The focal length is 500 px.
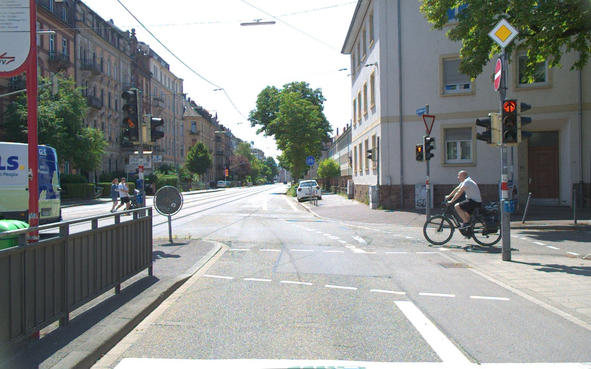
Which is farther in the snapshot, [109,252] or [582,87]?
[582,87]

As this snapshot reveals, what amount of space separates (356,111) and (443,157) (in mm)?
10977

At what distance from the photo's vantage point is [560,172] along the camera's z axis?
2095cm

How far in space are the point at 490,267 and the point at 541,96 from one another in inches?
560

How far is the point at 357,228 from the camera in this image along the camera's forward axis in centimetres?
1638

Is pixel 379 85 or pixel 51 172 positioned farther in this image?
pixel 379 85

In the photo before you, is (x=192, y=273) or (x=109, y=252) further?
(x=192, y=273)

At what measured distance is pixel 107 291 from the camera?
5.74m

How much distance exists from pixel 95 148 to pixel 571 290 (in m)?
36.6

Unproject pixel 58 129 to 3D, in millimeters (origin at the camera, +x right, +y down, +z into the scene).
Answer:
(-16951, -3471, 34840)

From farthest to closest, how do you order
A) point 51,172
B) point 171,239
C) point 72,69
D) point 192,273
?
point 72,69 > point 51,172 > point 171,239 > point 192,273

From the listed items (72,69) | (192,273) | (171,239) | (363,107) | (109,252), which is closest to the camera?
(109,252)

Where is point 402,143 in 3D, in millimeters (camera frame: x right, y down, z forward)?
(4707, -1662, 22923)

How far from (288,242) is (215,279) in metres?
4.59

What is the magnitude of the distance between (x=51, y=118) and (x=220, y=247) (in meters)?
28.5

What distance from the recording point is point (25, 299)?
13.2 ft

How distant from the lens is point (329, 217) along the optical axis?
21935mm

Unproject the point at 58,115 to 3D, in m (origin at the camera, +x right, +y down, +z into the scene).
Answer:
(-17.42, -4.56, 35.88)

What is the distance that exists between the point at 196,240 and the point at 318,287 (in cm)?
566

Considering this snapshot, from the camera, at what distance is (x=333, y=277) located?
26.8ft

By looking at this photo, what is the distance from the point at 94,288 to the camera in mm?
5464

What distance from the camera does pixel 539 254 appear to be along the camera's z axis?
10.5m

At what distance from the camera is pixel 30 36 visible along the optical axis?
4.36 meters
